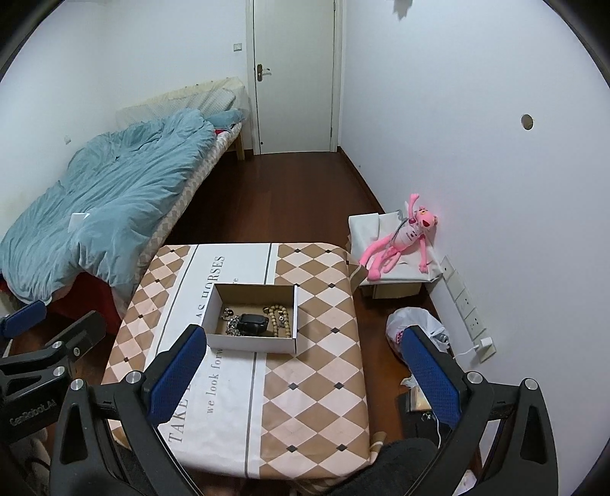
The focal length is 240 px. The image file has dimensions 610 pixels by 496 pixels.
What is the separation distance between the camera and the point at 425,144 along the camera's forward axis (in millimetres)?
844

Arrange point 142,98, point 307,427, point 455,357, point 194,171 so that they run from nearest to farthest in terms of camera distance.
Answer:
1. point 307,427
2. point 455,357
3. point 194,171
4. point 142,98

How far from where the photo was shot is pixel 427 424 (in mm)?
605

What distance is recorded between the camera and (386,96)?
1.087m

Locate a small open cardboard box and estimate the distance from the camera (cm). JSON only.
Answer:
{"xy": [252, 342], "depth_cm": 39.5}

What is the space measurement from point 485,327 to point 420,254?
461mm

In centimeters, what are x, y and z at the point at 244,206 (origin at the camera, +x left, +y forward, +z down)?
(42.2, 164.3, -38.8)

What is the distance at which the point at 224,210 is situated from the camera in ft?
5.263

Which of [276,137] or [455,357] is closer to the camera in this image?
[455,357]

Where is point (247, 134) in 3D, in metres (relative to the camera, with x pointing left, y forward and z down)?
(0.597, 2.229, -1.347)

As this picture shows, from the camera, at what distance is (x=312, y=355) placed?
43.0cm

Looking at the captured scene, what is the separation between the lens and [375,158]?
4.774ft

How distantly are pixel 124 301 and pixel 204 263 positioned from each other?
29.6 centimetres

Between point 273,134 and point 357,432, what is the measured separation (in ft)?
8.460

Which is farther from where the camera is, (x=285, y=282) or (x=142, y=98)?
(x=142, y=98)

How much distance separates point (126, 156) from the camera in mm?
1253

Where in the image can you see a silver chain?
(231, 326)

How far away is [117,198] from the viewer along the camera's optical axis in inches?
23.48

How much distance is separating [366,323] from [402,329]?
20.0 centimetres

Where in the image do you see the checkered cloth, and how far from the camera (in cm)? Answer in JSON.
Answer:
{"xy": [305, 363], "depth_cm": 41.7}

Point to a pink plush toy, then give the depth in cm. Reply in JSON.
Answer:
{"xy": [400, 237], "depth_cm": 95.7}
